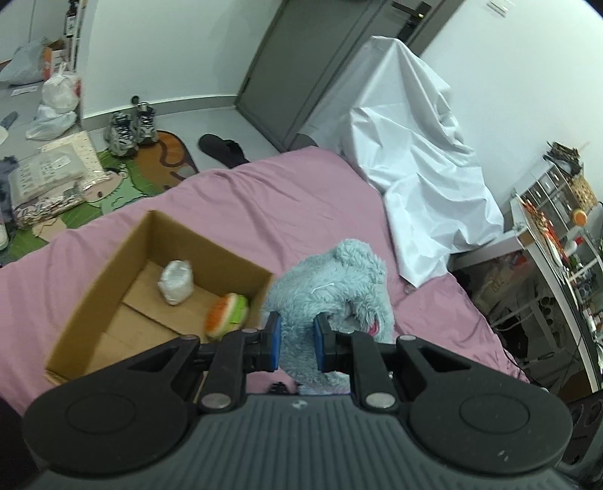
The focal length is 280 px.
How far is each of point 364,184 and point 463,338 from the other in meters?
0.416

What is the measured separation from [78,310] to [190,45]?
130.6 centimetres

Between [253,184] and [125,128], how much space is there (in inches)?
32.66

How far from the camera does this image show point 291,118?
1308 mm

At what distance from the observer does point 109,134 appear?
2.914ft

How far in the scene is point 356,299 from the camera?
0.522ft

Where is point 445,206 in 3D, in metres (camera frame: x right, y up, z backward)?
(0.396, 0.124, -0.680)

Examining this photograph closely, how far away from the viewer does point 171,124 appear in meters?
1.169

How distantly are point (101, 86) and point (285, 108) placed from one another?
3.000 ft

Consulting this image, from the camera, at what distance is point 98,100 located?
0.853 metres

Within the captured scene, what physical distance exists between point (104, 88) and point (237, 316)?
1214 millimetres

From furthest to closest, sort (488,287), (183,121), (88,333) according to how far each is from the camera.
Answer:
1. (183,121)
2. (488,287)
3. (88,333)

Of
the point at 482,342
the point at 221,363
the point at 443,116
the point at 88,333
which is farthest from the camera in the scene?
the point at 443,116

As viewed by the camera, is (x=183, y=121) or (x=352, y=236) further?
(x=183, y=121)

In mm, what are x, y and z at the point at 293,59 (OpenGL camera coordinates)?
(-27, 955, -1157)

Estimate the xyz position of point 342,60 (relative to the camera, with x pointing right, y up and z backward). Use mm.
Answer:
(189, 843, -1016)

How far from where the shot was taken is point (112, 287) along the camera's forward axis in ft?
0.783

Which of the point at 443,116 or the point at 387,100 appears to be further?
the point at 443,116

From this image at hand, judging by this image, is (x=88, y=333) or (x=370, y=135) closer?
(x=88, y=333)

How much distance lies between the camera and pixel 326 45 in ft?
3.356

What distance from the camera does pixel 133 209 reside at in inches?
13.85

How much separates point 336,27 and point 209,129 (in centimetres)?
79.7

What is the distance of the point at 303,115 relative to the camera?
125.8cm
